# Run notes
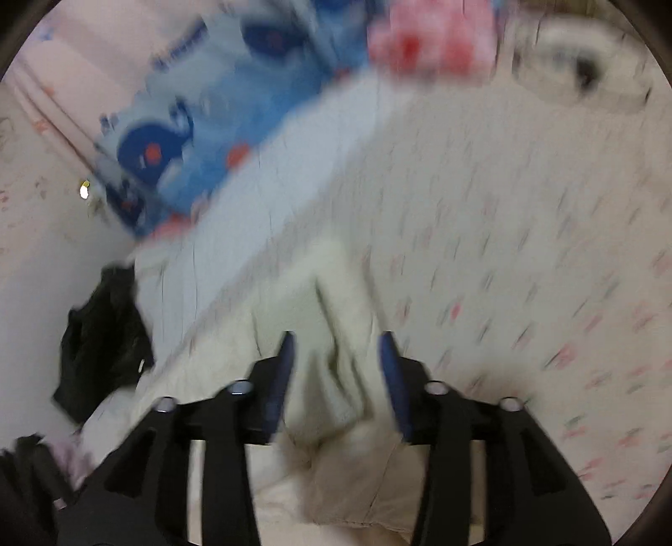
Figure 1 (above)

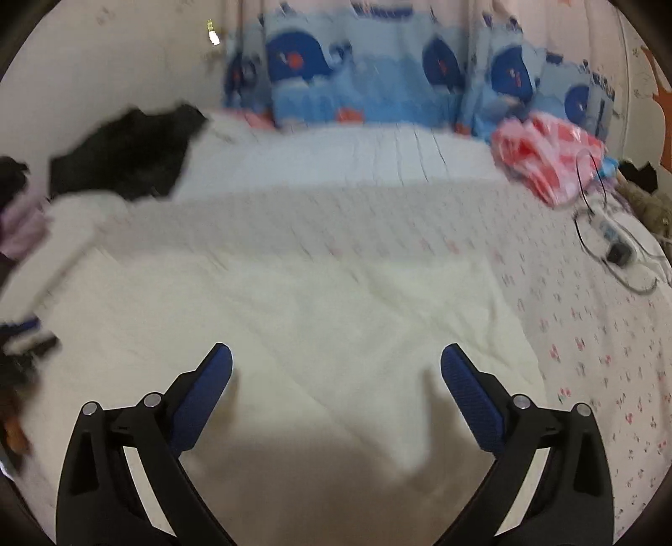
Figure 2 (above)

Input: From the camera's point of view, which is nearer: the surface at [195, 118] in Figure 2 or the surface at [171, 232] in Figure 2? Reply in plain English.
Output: Going with the surface at [171, 232] in Figure 2.
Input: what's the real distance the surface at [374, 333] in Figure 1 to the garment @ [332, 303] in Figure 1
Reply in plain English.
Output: Around 0.064 m.
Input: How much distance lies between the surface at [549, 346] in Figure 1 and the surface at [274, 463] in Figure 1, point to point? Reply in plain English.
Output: Close to 0.218 m.
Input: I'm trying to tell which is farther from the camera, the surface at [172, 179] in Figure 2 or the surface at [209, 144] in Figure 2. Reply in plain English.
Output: That's the surface at [209, 144] in Figure 2.
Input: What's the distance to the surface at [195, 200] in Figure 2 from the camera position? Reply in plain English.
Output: Around 0.527 m.
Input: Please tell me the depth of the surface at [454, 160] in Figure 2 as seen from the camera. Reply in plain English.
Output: Looks like 0.539 m.
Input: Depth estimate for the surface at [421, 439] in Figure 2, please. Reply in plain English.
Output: Roughly 0.154 m from the viewpoint.
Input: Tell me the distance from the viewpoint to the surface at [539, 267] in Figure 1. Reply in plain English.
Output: Approximately 0.137 m.
